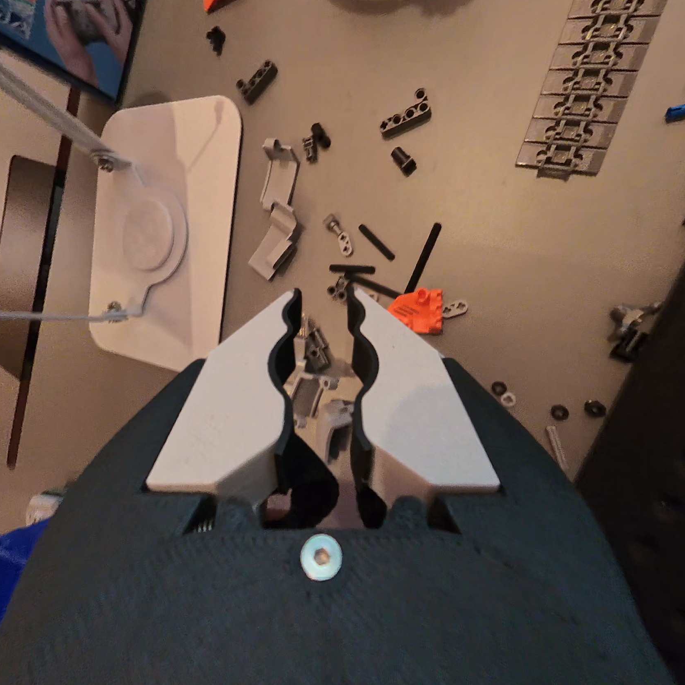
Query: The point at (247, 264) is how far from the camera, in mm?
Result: 252 millimeters or so.
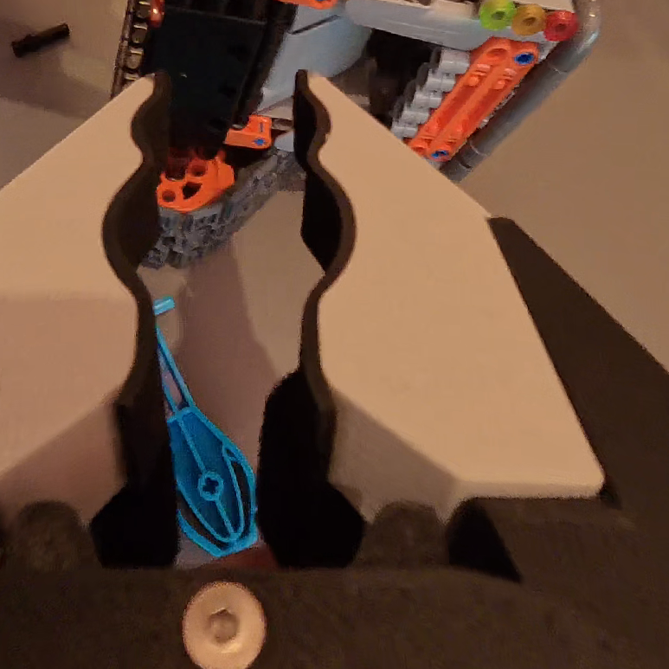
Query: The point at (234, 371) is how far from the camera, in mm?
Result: 239 millimeters or so.
